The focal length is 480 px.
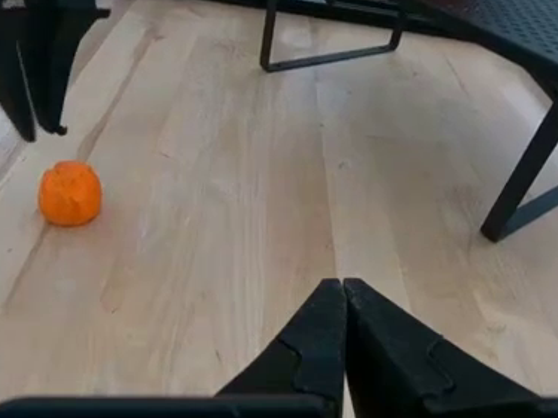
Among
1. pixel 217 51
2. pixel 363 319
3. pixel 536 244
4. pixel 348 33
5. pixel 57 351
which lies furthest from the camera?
pixel 348 33

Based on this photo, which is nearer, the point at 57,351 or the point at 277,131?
the point at 57,351

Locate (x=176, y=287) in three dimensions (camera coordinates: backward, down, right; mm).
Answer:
(-289, 47, -61)

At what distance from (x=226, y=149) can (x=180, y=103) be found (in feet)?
0.278

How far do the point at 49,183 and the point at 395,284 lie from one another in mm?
229

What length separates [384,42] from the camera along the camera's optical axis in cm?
65.4

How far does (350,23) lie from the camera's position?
2.278ft

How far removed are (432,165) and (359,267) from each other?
16.0 cm

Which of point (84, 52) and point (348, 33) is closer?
point (84, 52)

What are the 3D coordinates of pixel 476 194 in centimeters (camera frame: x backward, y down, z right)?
(-41.0, -1.3, 17.1)

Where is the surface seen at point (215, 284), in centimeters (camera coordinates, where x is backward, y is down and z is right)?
(-29.5, 4.6, -3.9)

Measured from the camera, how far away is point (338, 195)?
0.380 metres

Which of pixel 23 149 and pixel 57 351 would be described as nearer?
pixel 57 351

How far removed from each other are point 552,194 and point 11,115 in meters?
0.422

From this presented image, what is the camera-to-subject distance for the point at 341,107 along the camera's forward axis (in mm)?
493

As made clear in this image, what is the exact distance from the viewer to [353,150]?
43.4 cm

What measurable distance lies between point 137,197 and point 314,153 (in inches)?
6.17

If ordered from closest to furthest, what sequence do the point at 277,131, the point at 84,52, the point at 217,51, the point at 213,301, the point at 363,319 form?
the point at 363,319
the point at 213,301
the point at 277,131
the point at 84,52
the point at 217,51

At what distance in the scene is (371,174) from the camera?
16.10 inches

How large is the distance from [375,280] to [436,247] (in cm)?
6.4

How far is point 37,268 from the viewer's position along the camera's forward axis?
11.23 inches

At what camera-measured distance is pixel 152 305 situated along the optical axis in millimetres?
276

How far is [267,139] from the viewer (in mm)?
428
